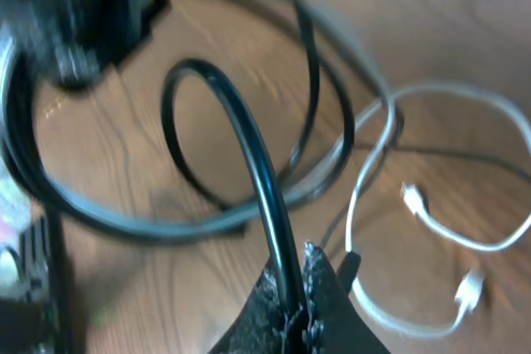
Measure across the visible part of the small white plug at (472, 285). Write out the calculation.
True span ≈ 3.0 cm
Edge pixels: (463, 306), (480, 271)
Apparent span = √((480 - 463)² + (306 - 271)²) = 39 px
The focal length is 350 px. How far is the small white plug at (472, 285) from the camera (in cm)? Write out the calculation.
Distance = focal length × true span / apparent span = 350 × 3.0 / 39 = 26.9 cm
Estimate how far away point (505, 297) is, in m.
0.257
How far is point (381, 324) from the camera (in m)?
0.285
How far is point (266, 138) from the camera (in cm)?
45.3
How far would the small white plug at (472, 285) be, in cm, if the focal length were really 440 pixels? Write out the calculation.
Distance = focal length × true span / apparent span = 440 × 3.0 / 39 = 33.8 cm
